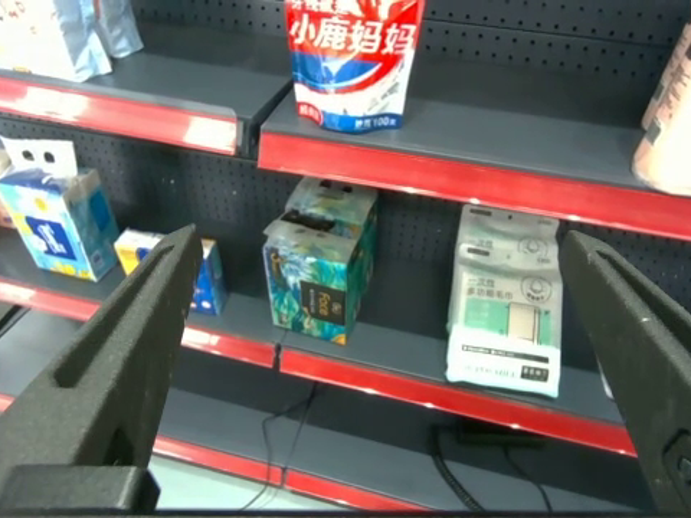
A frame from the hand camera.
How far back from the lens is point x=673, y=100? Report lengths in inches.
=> 17.4 in
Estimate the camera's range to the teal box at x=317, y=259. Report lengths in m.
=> 0.673 m
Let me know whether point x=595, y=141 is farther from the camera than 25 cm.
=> Yes
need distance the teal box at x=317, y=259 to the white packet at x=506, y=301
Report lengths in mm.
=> 318 mm
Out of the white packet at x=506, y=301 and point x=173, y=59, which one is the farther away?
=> The white packet at x=506, y=301
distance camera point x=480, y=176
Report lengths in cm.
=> 49.4 cm
